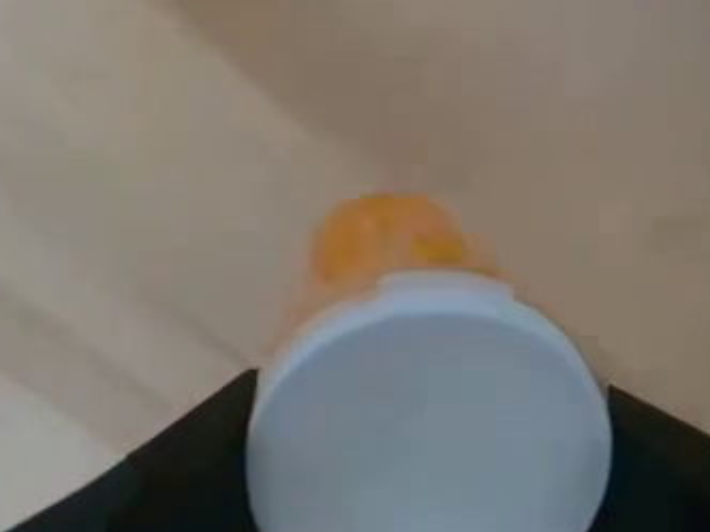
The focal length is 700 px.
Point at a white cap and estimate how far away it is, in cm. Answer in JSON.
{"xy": [428, 454], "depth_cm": 8.4}
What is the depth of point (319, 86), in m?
0.182
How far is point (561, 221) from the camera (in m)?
0.197
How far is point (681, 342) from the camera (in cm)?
21.1
